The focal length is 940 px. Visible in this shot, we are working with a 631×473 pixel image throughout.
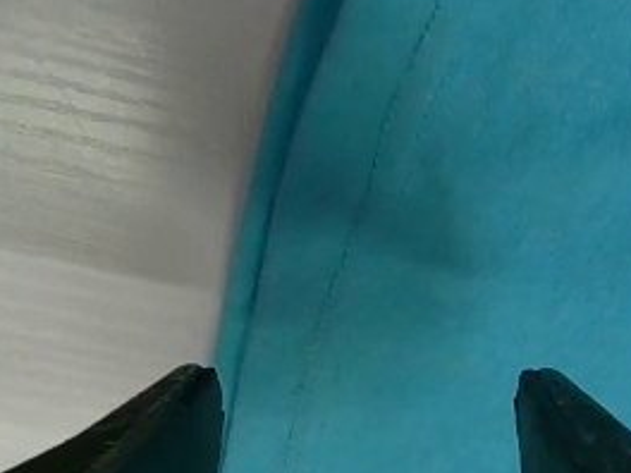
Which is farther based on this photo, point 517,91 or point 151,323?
point 151,323

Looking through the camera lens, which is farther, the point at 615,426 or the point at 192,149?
the point at 192,149

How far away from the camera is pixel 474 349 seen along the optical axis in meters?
0.171

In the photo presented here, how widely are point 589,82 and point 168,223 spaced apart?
73 millimetres

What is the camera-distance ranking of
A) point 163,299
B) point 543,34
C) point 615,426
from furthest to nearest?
point 163,299 > point 543,34 > point 615,426

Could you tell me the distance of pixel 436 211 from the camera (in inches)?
6.20

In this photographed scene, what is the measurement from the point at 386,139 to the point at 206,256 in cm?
3.8

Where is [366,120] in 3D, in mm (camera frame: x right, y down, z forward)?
(8, -18, 149)

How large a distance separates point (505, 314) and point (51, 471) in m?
0.092

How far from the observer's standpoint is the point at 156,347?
0.174 meters

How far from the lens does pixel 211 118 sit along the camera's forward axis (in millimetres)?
152

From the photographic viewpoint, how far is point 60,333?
173 millimetres

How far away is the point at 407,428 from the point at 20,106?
91mm

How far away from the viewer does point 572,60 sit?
144 millimetres

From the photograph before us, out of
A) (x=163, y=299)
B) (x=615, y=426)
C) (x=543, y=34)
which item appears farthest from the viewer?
(x=163, y=299)

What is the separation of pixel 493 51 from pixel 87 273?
7.9 cm

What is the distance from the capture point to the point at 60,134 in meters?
0.155

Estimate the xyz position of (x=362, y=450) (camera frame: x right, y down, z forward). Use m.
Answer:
(0.009, 0.042, 0.183)

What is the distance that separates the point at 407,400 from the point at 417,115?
58 mm

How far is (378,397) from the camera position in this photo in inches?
6.96

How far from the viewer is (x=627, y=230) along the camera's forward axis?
158 millimetres

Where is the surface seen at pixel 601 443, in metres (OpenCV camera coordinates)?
(0.033, 0.024, 0.103)
